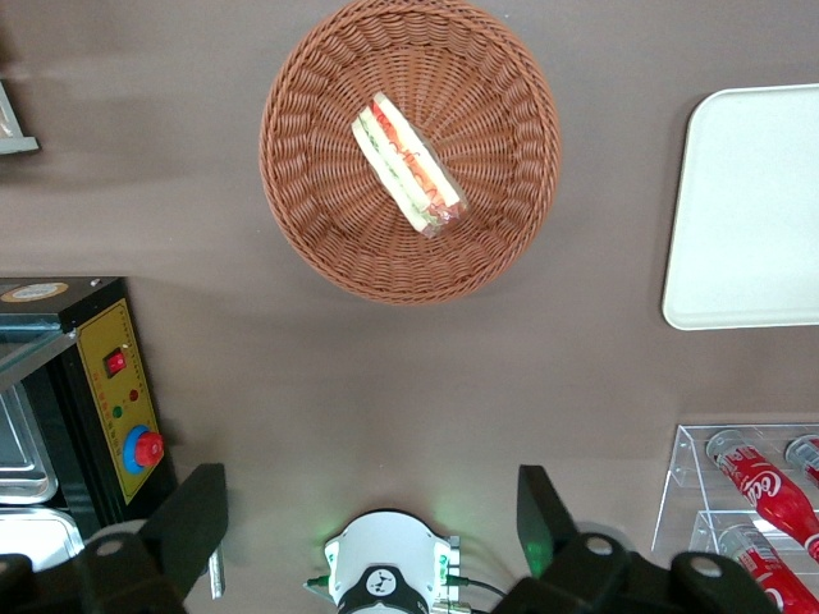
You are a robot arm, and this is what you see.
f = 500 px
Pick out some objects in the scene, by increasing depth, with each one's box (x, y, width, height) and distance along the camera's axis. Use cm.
wrapped sandwich: [352, 92, 116, 146]; 43.1 cm
brown wicker basket: [260, 0, 301, 304]; 48.7 cm
red cola bottle: [706, 430, 113, 132]; 54.3 cm
white rectangular tray: [663, 84, 156, 246]; 56.4 cm
red cola bottle: [718, 524, 101, 90]; 59.4 cm
clear acrylic rack: [651, 423, 168, 174]; 70.2 cm

